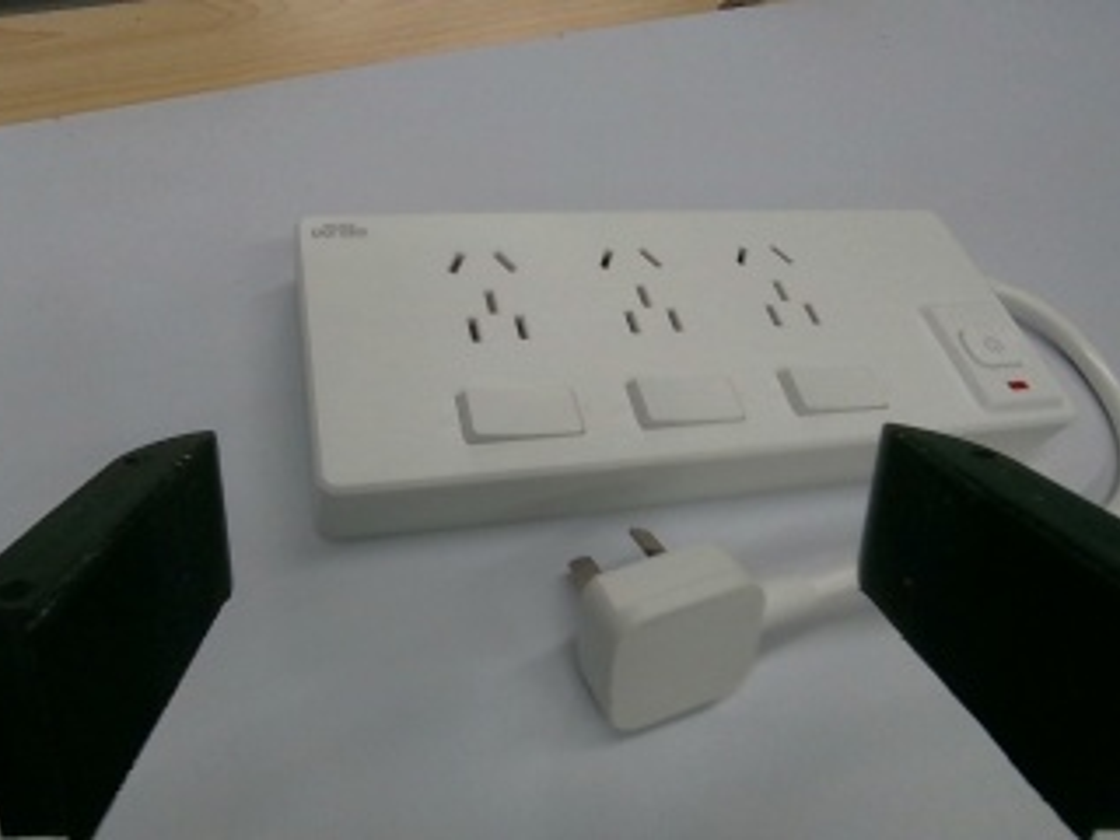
Can you tell me whether the power strip or the white plug at pixel (673,607) is closer to the camera?
Options: the power strip | the white plug
the white plug
Verify: width of the white plug at pixel (673,607) > 0.016 metres?
Options: Yes | No
Yes
